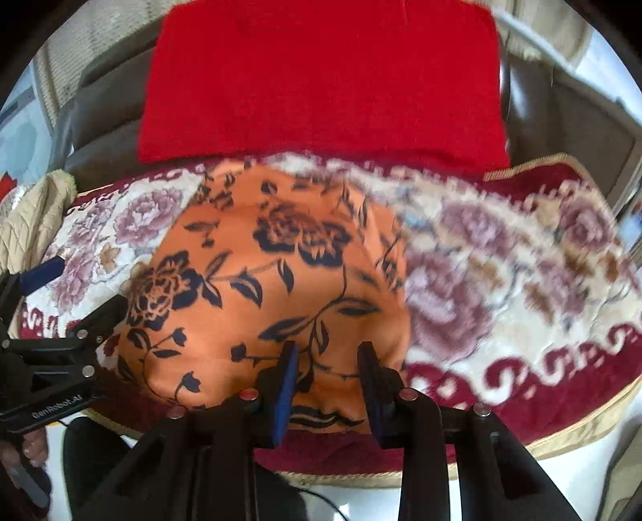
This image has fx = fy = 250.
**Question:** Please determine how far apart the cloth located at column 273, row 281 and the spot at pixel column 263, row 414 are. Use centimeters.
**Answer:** They're about 10.1 centimetres apart.

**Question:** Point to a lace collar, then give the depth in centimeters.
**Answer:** I don't see the lace collar anywhere in the frame.

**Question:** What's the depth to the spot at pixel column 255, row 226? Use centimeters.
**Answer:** That's 18.6 centimetres.

